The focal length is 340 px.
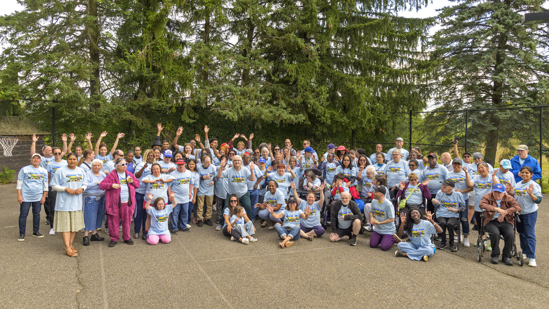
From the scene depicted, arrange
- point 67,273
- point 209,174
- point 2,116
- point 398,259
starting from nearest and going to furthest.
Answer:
point 67,273 → point 398,259 → point 209,174 → point 2,116

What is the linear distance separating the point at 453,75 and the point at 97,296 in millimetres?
18220

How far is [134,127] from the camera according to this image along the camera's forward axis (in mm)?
13398

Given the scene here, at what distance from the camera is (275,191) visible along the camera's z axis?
7801 millimetres

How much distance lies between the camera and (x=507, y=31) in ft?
51.6

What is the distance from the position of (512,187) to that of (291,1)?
11998 mm

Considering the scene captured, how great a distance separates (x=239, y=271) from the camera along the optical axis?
17.2 ft

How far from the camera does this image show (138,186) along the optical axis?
6609mm

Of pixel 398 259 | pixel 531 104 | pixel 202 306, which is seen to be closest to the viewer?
pixel 202 306

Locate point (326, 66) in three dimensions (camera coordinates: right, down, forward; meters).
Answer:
(2.36, -4.00, 15.39)

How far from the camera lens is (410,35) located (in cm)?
1538

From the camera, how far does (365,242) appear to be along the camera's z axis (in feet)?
22.8

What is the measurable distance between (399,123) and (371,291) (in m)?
14.6

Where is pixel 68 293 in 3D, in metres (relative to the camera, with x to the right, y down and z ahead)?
(-2.66, 1.80, 4.37)

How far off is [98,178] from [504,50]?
58.5ft

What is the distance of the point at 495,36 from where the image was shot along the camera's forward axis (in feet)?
53.4

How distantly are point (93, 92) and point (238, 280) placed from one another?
11517mm

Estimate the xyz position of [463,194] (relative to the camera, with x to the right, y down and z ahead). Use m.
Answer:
(3.90, 0.83, 6.96)

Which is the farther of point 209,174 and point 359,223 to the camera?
point 209,174

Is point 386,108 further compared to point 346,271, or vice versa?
point 386,108

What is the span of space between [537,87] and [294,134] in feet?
36.0

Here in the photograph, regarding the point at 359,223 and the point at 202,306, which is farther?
the point at 359,223

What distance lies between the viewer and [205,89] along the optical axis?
1276cm
